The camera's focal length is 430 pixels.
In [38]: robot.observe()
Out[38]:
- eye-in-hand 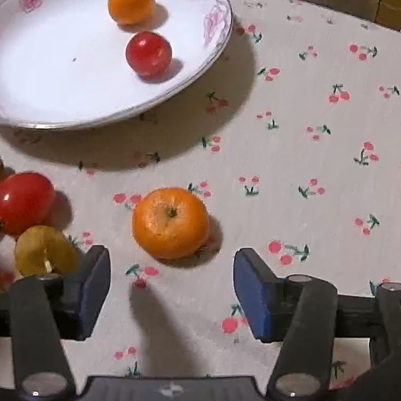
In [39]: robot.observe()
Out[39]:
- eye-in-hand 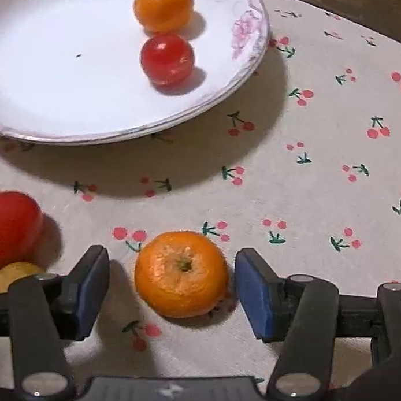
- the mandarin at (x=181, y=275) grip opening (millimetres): 35
